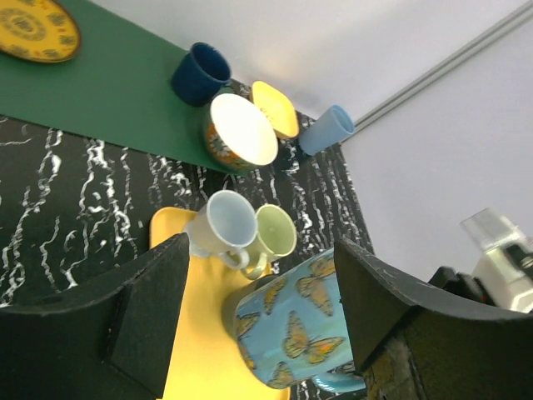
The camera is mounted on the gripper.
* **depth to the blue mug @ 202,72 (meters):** 0.57
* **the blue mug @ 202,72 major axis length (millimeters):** 115
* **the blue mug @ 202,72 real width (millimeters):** 82
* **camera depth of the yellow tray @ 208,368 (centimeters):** 44
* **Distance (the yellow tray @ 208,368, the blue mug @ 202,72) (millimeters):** 476
